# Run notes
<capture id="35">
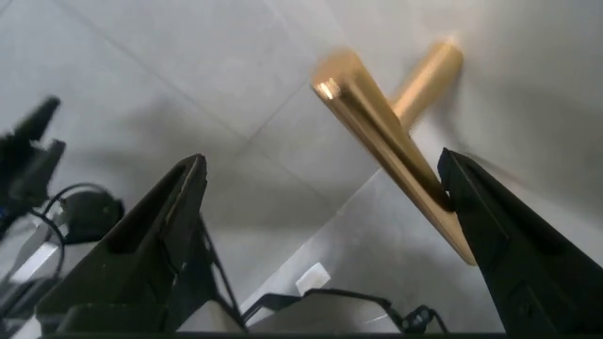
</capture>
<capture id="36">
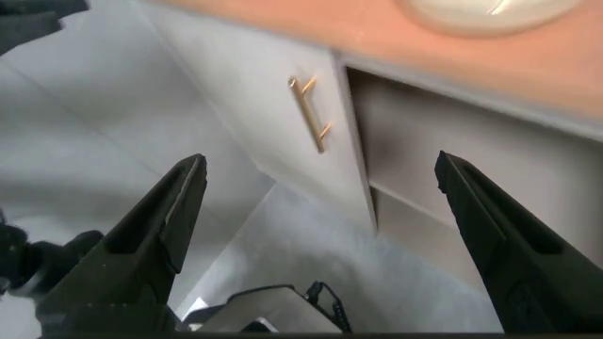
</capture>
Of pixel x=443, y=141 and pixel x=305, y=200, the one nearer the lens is pixel x=443, y=141.
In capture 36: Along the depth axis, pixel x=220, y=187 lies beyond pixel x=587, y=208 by 467 millimetres.
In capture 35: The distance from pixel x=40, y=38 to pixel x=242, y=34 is 295 millimetres.
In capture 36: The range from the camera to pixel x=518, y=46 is 195 millimetres.
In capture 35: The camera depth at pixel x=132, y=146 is 593 millimetres.
